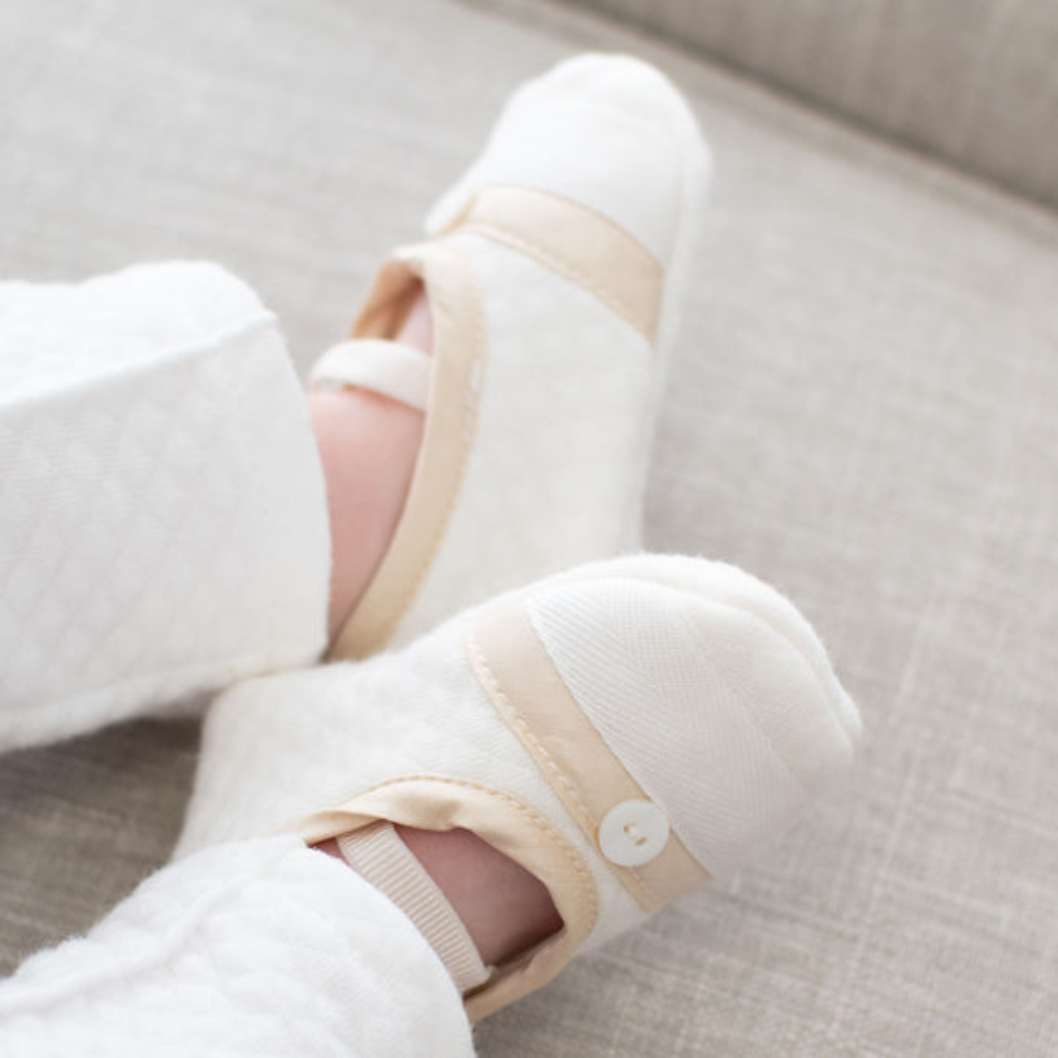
Does the quilted cotton bootie at pixel (552, 745) have a width larger than 1 inch? True or false?
Answer: true
From where this photo was taken, how far away is the white button at pixel (633, 832)? Report lengths in inches. Roughly is fine. Don't use digits.
Answer: eleven inches
How long is it, the quilted cotton bootie at pixel (552, 745)? Report lengths in inches. Roughly is fine. Don't use digits.
Answer: four inches
